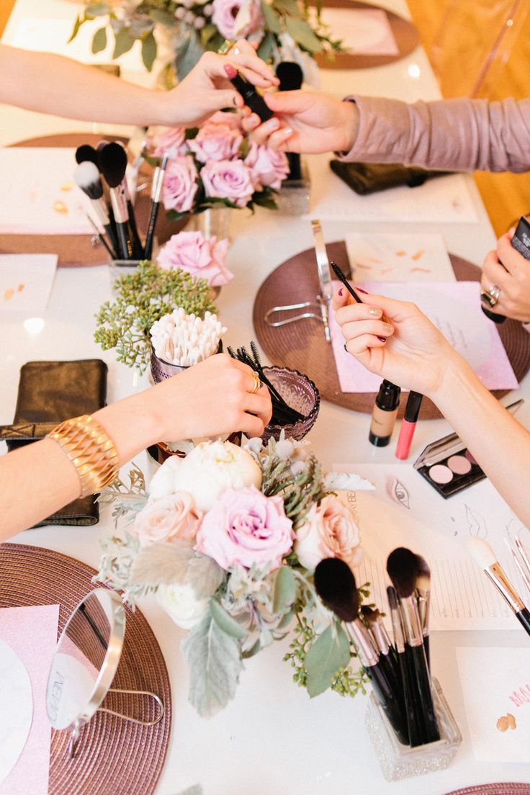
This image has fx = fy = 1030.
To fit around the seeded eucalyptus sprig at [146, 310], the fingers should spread 4.6 inches.
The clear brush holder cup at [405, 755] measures 3.0 inches across.
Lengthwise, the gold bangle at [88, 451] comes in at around 2.6 inches.
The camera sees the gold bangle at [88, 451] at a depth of 36.4 inches.
